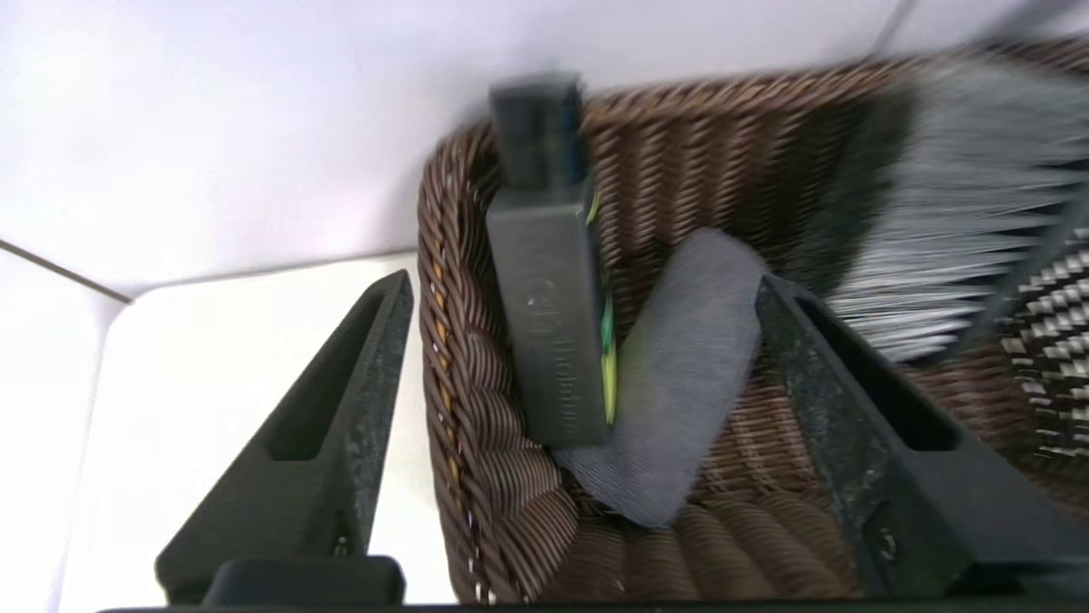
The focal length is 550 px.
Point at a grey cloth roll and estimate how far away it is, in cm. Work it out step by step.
Location: (693, 339)
Opposite edges: (603, 502), (755, 253)
Apparent span = √((755 − 603)² + (502 − 253)²) = 292 px
Physical span ≈ 12.8 cm
Distance from the camera = focal length × physical span / apparent span = 550 × 12.8 / 292 = 24.1 cm
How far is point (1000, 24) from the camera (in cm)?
21.0
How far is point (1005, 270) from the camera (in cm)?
20.0
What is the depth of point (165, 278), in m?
0.327
